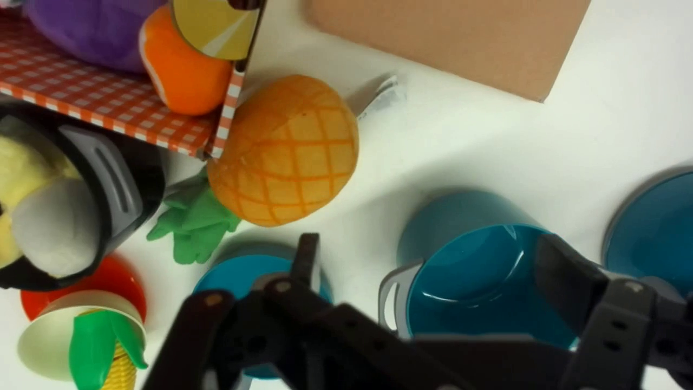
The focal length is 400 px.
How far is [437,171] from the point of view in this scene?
0.300m

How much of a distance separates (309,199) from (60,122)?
136 mm

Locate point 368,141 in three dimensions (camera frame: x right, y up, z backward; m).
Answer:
(0.015, 0.041, -0.292)

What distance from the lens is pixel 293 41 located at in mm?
269

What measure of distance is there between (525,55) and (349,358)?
0.251 m

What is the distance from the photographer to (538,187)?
30.5 cm

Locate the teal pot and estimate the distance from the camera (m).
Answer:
(482, 287), 0.322 m

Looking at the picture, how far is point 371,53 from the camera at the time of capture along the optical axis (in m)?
0.271

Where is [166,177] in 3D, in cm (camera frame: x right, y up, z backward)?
(-13.6, 1.5, -29.7)

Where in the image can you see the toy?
(187, 67)

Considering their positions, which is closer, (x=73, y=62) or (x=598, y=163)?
(x=73, y=62)

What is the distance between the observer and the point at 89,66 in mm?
228

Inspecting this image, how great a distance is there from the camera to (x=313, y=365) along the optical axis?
97 millimetres

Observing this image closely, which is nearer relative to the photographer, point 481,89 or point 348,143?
point 348,143

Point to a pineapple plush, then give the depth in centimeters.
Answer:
(287,151), 21.7 centimeters

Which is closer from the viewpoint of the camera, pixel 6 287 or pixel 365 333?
pixel 365 333

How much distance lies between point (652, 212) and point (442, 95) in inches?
6.98

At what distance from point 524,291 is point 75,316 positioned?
338 millimetres

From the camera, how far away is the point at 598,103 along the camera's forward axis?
285mm

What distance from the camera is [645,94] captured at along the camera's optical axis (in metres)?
0.283
